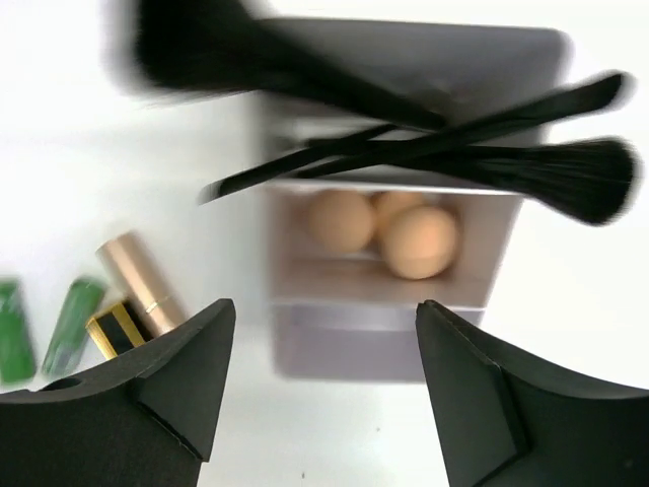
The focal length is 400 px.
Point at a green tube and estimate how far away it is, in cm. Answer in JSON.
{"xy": [86, 291], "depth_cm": 25.1}
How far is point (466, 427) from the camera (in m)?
0.098
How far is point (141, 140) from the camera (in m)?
0.247
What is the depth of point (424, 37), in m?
0.118
